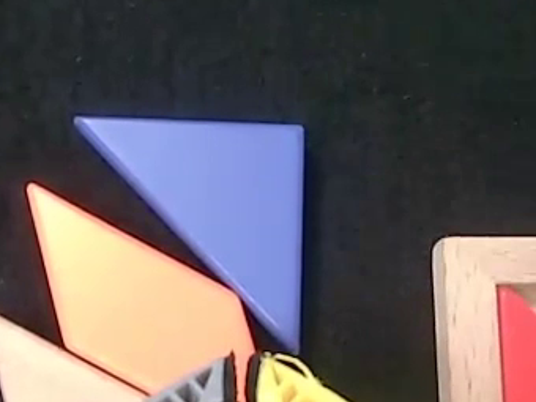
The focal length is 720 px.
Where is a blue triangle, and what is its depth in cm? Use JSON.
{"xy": [223, 182], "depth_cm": 14.6}
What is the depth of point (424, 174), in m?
0.157
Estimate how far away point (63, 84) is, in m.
0.157
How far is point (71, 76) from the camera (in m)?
0.157
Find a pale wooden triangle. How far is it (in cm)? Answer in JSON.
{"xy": [60, 401], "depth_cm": 13.8}
